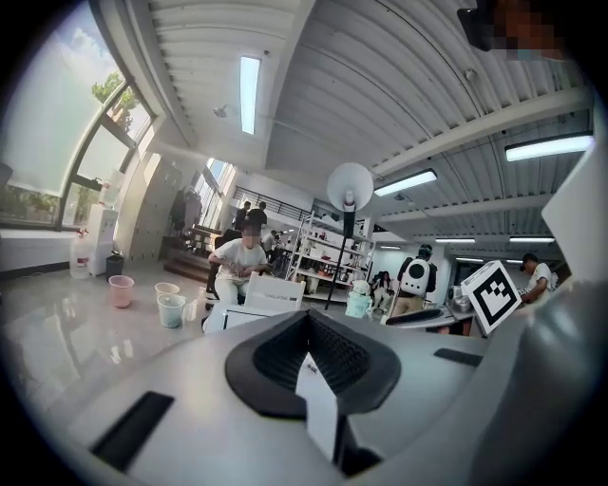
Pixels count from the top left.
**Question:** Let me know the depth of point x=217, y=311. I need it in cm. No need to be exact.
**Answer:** 40

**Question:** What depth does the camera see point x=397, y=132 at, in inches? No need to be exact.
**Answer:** 57

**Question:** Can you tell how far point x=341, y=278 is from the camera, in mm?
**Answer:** 3495

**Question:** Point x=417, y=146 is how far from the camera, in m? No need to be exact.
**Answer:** 1.49

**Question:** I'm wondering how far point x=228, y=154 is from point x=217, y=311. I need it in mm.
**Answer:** 3639

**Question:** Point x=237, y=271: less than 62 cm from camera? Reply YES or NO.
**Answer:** NO

